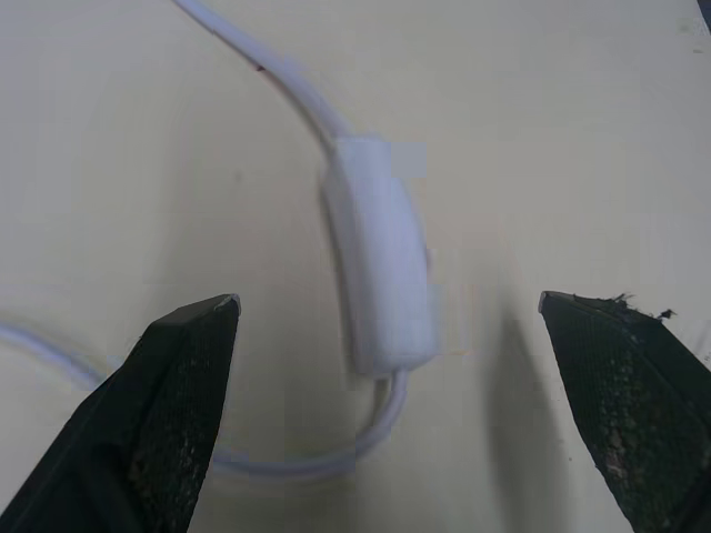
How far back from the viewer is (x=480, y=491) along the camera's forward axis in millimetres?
100

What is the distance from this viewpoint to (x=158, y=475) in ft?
0.21

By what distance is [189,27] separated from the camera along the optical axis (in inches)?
5.67

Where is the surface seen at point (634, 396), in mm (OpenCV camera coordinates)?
(45, 21, 70)

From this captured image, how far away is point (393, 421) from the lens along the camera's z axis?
0.335 feet

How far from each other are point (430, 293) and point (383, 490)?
1.90 inches

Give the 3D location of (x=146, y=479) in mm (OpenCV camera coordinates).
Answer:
(-29, 30, 60)

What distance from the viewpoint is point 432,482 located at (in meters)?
0.10

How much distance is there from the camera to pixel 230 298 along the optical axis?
0.10 meters

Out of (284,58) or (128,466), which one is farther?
(284,58)

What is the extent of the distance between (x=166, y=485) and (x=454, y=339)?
0.07 m

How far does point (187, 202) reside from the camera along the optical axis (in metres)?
0.12

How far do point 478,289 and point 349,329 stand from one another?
37 mm

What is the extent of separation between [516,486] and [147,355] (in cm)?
8.6

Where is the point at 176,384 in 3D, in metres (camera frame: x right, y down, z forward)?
(-0.028, 0.018, 0.068)

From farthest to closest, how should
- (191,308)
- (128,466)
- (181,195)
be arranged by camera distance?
1. (181,195)
2. (191,308)
3. (128,466)

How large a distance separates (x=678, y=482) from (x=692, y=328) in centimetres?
8.2

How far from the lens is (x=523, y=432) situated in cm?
10.6

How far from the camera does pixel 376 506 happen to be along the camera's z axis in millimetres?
96

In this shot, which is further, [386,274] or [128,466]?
[386,274]

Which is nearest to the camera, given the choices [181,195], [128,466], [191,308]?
[128,466]

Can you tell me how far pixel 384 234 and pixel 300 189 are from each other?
3.4cm

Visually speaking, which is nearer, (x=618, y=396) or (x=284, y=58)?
(x=618, y=396)
